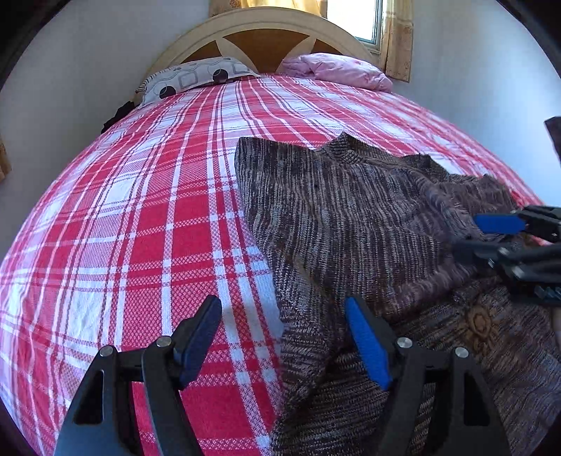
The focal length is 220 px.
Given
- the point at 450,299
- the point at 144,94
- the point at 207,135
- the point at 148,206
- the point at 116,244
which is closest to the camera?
the point at 450,299

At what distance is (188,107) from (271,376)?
664 millimetres

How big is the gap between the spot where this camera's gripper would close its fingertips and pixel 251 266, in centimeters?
3.0

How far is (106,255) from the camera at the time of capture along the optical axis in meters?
0.144

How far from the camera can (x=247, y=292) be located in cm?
13.0

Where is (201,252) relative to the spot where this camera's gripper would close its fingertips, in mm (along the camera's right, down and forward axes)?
(-58, -27, 20)

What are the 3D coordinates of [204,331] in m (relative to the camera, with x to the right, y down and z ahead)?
(-0.034, 0.040, 0.086)

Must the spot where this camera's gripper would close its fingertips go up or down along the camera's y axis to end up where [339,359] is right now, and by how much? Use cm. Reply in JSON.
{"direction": "down", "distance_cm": 2.6}

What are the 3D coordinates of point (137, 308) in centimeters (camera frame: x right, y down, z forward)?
(-9.7, 4.5, 11.7)

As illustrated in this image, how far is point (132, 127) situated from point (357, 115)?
585mm

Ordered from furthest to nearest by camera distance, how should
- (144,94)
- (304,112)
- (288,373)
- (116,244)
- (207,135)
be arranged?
(144,94)
(304,112)
(207,135)
(116,244)
(288,373)

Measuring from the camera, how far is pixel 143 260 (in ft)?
0.471

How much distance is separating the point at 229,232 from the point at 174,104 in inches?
27.15

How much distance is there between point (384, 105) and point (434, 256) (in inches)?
27.86

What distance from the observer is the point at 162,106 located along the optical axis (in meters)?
0.564

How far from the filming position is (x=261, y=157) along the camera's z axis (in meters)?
0.186

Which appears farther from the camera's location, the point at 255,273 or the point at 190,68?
the point at 190,68

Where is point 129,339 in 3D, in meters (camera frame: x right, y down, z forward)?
(-0.096, 0.062, 0.102)

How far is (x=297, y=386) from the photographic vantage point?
0.086 meters

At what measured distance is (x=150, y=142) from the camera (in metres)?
0.312

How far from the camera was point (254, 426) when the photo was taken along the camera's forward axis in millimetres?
78

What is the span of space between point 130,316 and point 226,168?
6.93 inches

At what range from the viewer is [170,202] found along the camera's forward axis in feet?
0.616

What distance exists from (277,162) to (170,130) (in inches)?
12.15

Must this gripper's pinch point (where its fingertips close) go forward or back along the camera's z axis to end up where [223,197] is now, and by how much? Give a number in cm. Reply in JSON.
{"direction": "forward", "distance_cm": 6.0}

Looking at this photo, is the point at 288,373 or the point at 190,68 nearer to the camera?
the point at 288,373

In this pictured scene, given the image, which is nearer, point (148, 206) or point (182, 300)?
point (182, 300)
